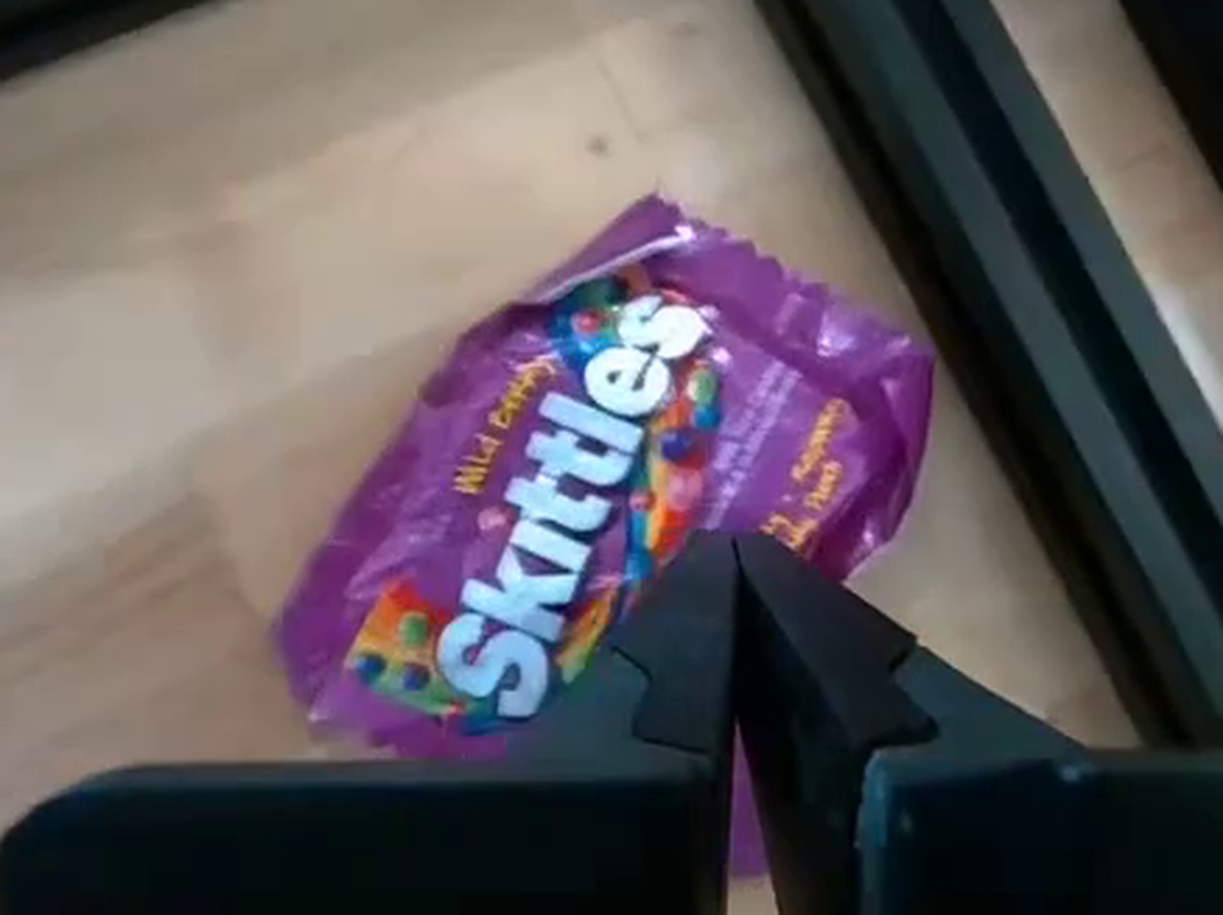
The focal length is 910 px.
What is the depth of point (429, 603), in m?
0.118
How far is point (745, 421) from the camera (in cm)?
12.6
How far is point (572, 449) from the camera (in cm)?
12.2
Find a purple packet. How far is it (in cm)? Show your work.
Pixel: (675, 398)
Edge pixels: (312, 720), (848, 307)
Size in pixels = sqrt((848 - 312)^2 + (720 - 307)^2) = 677 px
Physical size: about 9.1 cm
Depth = focal length * physical size / size in pixels = 910 * 9.1 / 677 = 12.2 cm
